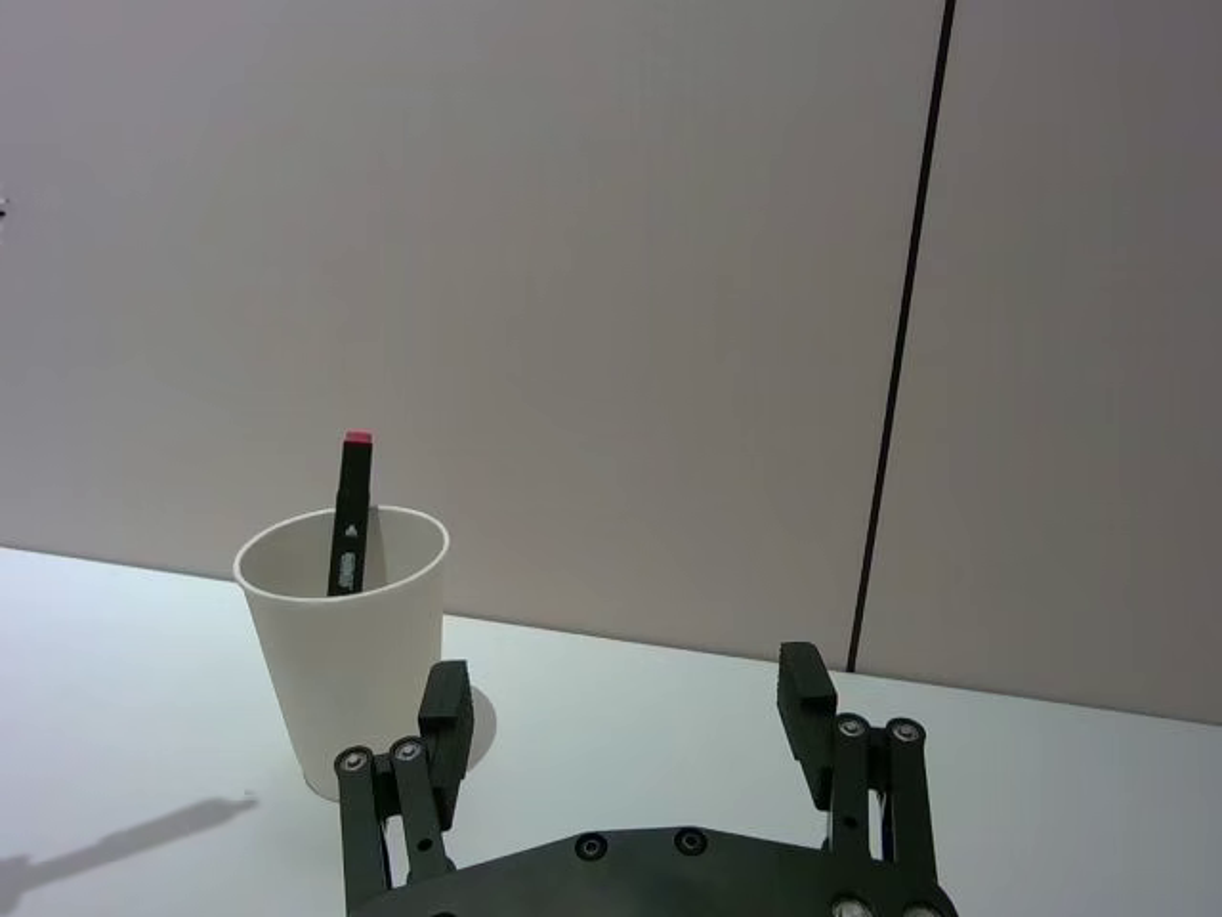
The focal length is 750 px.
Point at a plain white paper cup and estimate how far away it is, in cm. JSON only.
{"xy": [350, 660], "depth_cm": 29.8}
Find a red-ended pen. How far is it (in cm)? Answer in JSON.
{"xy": [346, 574], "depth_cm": 34.5}
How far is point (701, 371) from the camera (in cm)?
39.4
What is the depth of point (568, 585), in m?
0.462
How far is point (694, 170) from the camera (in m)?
0.359
